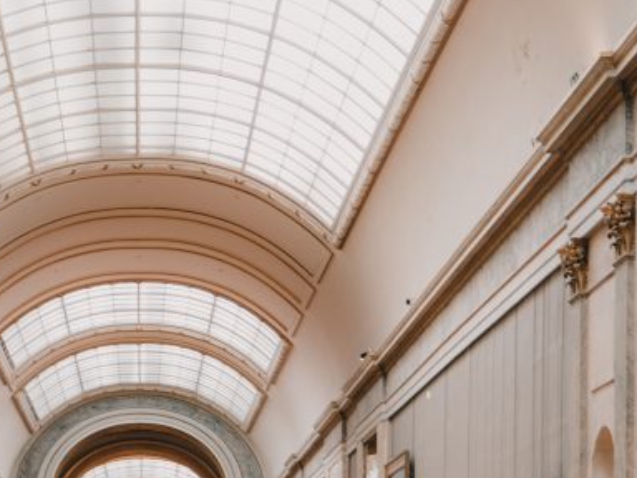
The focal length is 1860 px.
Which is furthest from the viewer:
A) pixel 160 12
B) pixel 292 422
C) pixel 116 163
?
pixel 292 422

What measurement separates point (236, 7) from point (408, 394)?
7.72 m

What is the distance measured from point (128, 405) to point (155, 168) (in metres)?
27.2

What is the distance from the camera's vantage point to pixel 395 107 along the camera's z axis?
29218 mm

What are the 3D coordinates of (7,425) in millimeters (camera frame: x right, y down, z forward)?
(-9998, 6006, 59130)

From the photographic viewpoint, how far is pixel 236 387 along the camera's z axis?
63.5 m

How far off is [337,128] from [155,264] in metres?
14.3

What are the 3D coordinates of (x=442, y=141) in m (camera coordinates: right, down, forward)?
(1.82, -1.43, 28.00)

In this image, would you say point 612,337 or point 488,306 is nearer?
point 612,337

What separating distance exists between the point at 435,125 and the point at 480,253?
7.82 ft

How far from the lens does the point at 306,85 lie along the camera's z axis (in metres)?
34.0

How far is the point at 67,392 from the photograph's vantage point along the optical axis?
6564 centimetres

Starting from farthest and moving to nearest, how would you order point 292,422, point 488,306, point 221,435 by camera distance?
1. point 221,435
2. point 292,422
3. point 488,306

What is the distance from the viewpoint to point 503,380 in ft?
83.6

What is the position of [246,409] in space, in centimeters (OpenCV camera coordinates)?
(-250, 591, 6456)

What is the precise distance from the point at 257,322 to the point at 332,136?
59.8 feet

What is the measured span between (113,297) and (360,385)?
16.8 meters

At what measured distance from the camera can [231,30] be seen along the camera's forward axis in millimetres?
33294

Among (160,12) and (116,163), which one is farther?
(116,163)

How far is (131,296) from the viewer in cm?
5476

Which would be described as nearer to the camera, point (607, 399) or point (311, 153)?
point (607, 399)

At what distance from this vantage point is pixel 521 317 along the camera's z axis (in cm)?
2448

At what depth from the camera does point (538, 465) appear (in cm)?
2293
